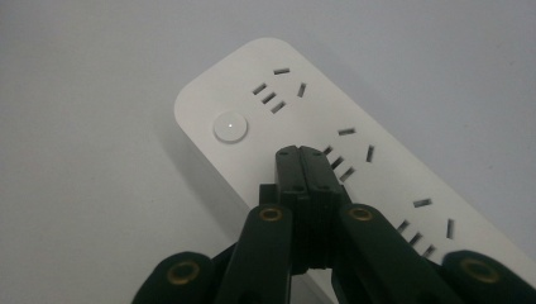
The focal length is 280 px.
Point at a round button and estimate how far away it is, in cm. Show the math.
Position in the image: (229, 123)
Opposite edges: (214, 127), (247, 127)
Size in the image = 247 - 214 = 33 px
Actual size ≈ 1.4 cm
Depth = focal length * actual size / size in the image = 280 * 1.4 / 33 = 11.9 cm
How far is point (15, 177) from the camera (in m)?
0.141
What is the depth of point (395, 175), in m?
0.114
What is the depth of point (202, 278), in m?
0.053
